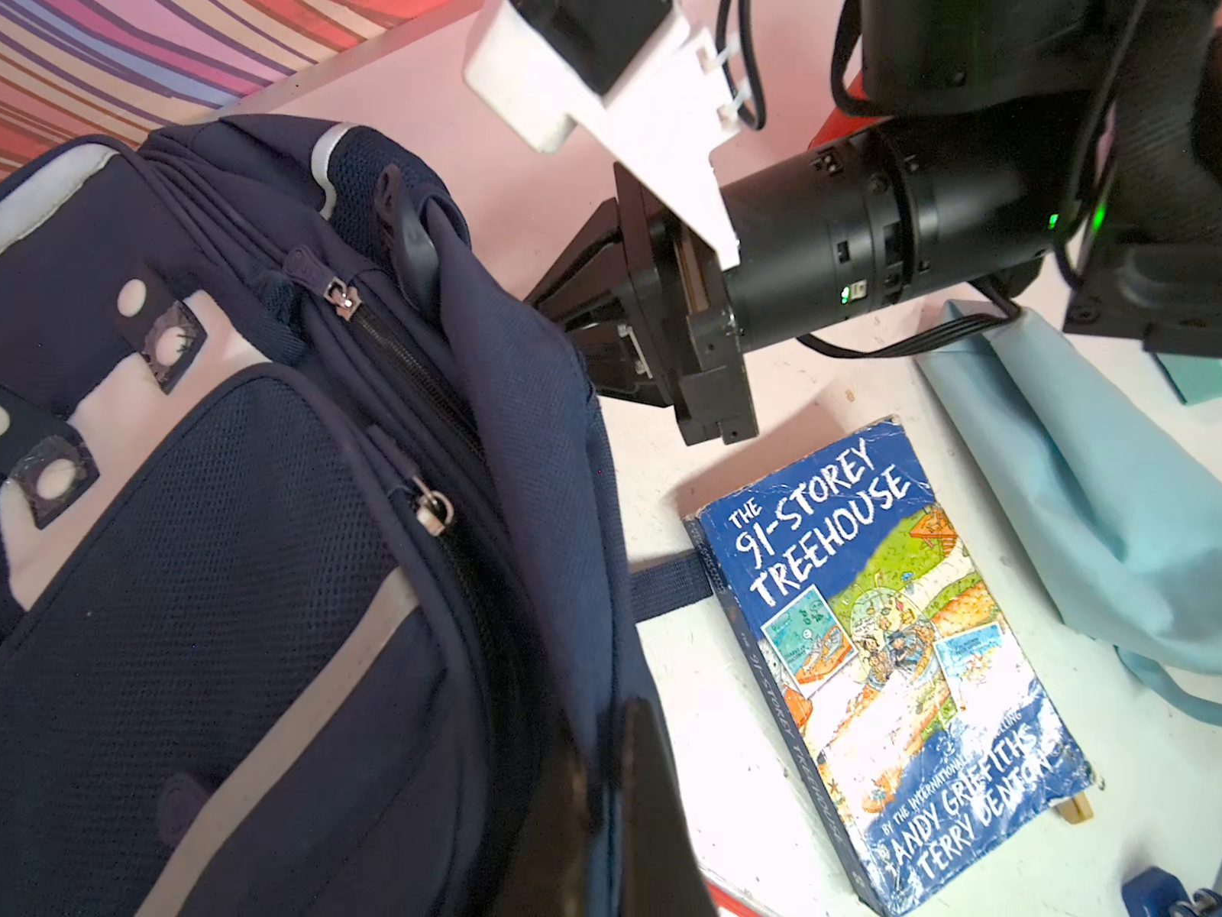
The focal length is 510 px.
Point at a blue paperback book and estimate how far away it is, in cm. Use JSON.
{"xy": [935, 750], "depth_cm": 25.4}
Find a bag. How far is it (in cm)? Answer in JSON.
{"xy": [202, 437], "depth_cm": 16.4}
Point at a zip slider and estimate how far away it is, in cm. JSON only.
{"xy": [304, 265], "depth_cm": 18.5}
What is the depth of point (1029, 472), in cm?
31.1
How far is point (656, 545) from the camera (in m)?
0.293
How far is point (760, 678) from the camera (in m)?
0.270
